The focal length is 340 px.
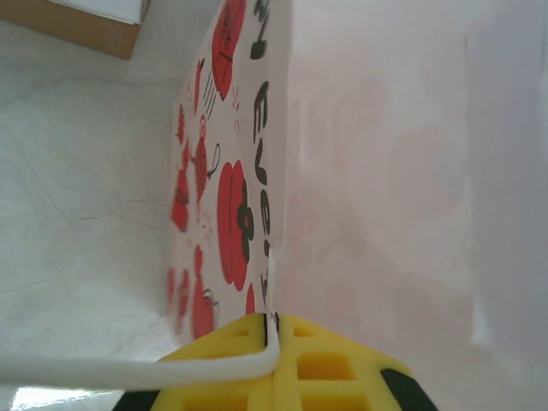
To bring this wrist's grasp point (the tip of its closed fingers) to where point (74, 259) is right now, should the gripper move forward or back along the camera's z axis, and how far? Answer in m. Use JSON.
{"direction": "forward", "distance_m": 0.183}

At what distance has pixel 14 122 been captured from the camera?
0.849ft

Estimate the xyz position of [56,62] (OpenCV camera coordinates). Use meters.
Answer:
(-0.175, -0.119, 0.274)

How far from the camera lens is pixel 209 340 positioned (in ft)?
0.244

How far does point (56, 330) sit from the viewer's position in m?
0.267

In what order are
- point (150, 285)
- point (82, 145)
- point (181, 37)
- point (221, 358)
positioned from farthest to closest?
point (181, 37)
point (150, 285)
point (82, 145)
point (221, 358)

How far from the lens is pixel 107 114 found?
29.2cm

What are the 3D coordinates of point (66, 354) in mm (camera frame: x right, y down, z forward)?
(-164, 120, 270)

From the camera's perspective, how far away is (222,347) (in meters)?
0.071

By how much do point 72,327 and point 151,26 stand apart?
27.7 centimetres

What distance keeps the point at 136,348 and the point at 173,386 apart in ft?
0.907

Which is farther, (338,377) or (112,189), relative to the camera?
(112,189)

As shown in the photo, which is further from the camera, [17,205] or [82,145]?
[82,145]

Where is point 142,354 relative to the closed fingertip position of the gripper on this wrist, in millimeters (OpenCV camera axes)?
(-114, 97, 206)

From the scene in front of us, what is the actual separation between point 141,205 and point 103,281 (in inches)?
2.83

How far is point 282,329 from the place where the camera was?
79mm

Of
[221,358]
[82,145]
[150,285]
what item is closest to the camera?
[221,358]

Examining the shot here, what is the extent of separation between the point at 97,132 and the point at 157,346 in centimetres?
19.8

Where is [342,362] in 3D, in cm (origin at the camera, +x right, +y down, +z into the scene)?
(1.5, 3.2, 6.9)

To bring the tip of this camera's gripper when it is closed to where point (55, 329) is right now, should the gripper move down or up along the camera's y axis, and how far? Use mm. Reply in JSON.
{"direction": "down", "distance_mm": 63}

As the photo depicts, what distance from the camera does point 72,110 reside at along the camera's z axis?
0.279 meters

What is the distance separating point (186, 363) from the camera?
2.50 inches

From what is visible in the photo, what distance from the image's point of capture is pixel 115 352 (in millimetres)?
288

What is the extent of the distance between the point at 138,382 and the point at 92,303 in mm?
260

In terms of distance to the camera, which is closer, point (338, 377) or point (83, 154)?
point (338, 377)

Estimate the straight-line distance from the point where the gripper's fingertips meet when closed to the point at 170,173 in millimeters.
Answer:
248

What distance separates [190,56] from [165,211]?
0.156 metres
